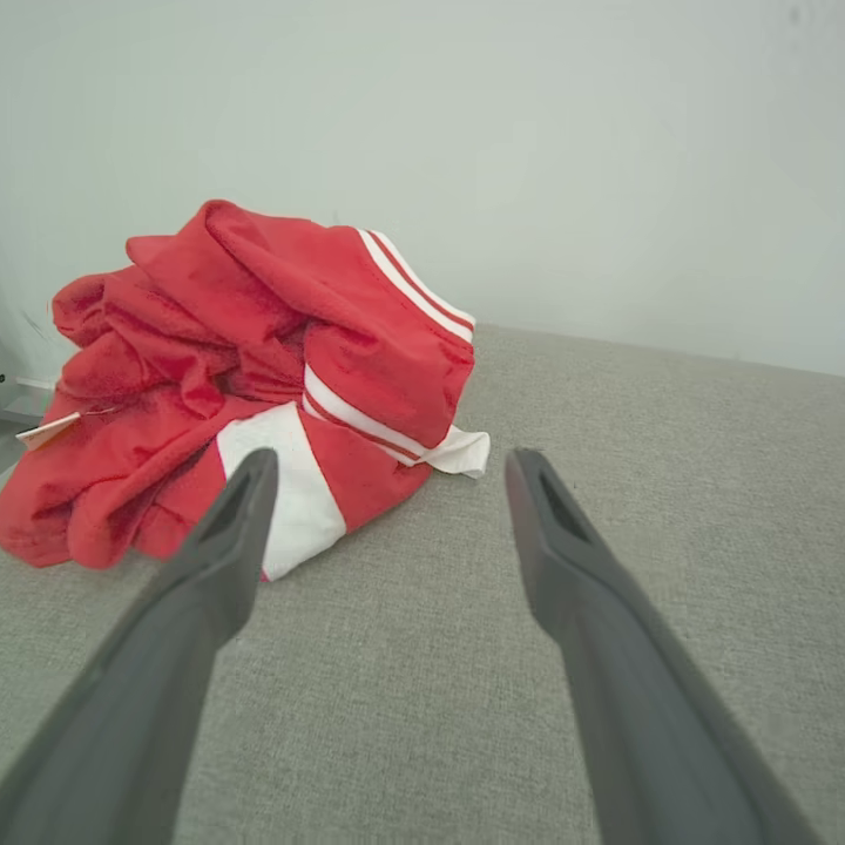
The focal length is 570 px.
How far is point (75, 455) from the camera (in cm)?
24.7
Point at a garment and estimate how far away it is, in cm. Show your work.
Location: (269, 336)
Opposite edges: (60, 379), (456, 403)
Span in the image = √((456 - 60)² + (403 - 379)²) = 397 px
Real span ≈ 17.4 cm
Distance from the camera = focal length × real span / span in the image = 570 × 17.4 / 397 = 25.0 cm
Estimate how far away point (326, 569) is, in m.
0.242
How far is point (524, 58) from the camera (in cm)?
49.6
